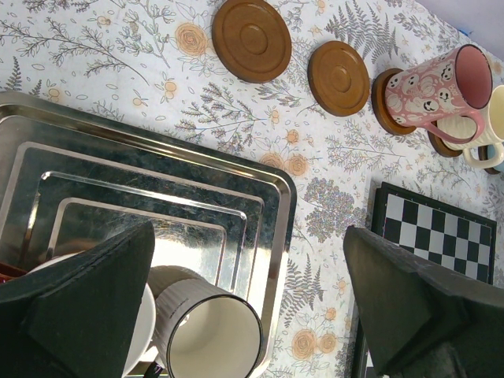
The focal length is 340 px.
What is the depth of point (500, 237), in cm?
68.7
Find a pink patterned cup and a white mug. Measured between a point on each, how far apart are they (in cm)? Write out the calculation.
Pink patterned cup: pixel (441, 90), depth ≈ 44.6 cm
White mug: pixel (499, 113), depth ≈ 55.7 cm
Offset across the image ≈ 16.0 cm
Depth offset = 55.7 - 44.6 = 11.1 cm
Straight-line distance = sqrt(offset across the image^2 + depth offset^2) = sqrt(16.0^2 + 11.1^2) = 19.5 cm
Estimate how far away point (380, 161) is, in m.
0.534
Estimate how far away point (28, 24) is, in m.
0.322
